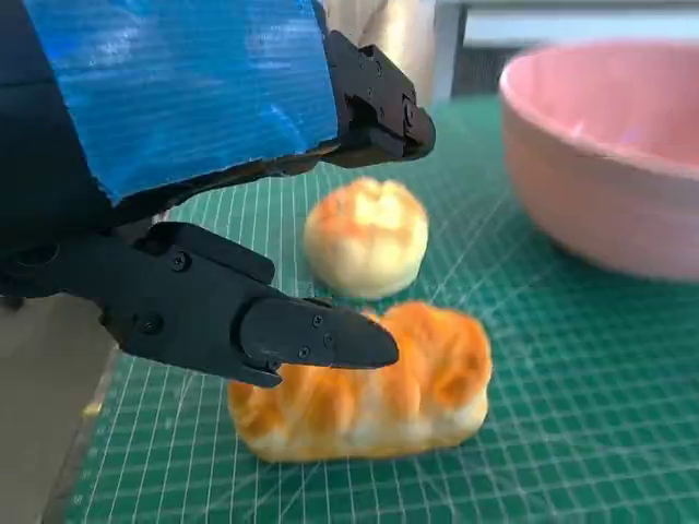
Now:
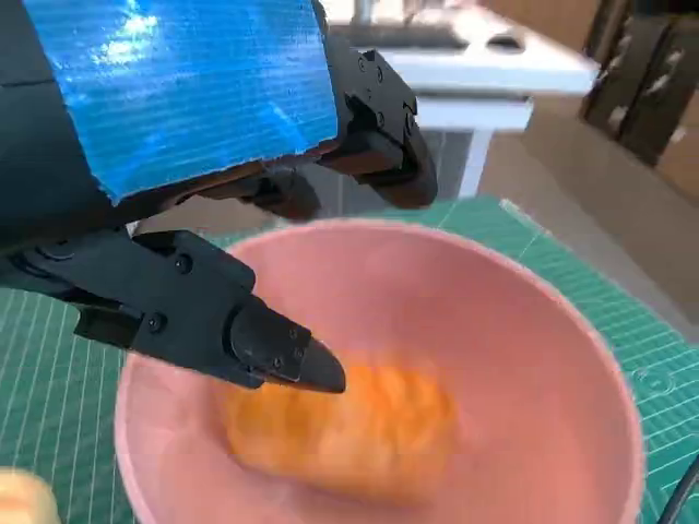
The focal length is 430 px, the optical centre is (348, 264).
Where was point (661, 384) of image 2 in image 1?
out of view
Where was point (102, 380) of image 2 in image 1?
[394, 175]
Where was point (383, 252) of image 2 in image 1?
[650, 70]
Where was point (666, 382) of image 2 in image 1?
out of view
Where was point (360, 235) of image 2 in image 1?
[632, 53]
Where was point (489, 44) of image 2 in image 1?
out of view
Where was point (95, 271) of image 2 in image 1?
on the gripper
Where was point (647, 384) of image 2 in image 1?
out of view
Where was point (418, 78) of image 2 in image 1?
out of view
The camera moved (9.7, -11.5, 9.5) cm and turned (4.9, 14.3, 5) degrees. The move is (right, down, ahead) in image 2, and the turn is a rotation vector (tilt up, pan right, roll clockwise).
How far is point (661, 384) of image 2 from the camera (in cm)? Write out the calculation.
Match in image 1: out of view, so can't triangulate
Depth by eye: about 28.5 cm
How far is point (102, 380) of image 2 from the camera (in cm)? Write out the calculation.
Match in image 1: (394, 175)
Lens distortion: small
With the camera's turn undone = (394, 175) rotated by (-4.9, -14.3, -5) degrees = (280, 214)
Disparity in x = 280 - 102 = 178 px
Pixels from centre = 280 - 348 = -68 px
Depth = (focal length * move right - pixels from centre * move ahead) / disparity = (430 * 9.7 - (-68) * 9.5) / 178 = (4171 - (-646)) / 178 = 4817 / 178 = 27.1 cm
